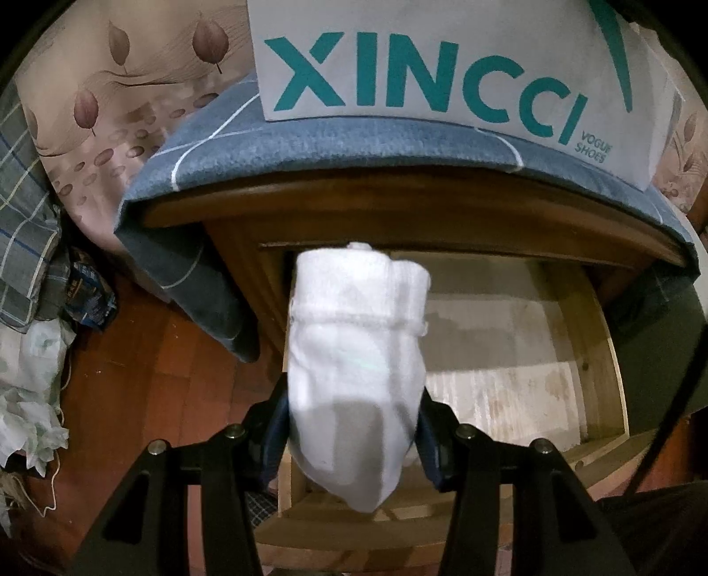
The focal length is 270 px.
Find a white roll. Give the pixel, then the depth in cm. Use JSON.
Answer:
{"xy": [354, 367], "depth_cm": 8.5}

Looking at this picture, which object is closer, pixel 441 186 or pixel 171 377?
pixel 441 186

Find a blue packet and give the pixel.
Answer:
(89, 296)

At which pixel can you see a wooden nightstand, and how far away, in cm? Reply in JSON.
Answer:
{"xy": [398, 208], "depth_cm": 10.6}

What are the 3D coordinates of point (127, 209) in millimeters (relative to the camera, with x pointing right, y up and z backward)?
(-102, 44, -88)

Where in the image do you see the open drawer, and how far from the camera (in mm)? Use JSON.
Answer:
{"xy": [509, 354], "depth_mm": 280}

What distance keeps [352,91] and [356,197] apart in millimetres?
52

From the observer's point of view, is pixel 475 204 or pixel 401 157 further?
pixel 475 204

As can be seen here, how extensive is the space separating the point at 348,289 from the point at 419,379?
40 millimetres

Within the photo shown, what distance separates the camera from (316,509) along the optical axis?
167 mm

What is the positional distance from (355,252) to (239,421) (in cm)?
52.7

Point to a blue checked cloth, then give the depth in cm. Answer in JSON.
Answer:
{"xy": [309, 146], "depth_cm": 7.8}

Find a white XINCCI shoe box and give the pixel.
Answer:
(443, 57)

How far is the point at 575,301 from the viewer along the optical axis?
274mm

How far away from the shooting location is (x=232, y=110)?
0.386 feet

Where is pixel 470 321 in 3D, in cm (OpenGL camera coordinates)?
(14.2, -1.9, -30.1)

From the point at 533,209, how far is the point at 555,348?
27.7 centimetres

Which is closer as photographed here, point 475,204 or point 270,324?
point 475,204

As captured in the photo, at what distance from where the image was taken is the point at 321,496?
0.670ft

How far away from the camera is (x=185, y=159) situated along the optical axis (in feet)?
0.266

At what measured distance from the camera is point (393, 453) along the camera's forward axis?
0.281 feet

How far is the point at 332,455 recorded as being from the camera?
85 mm

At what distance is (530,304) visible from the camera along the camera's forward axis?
1.025 feet
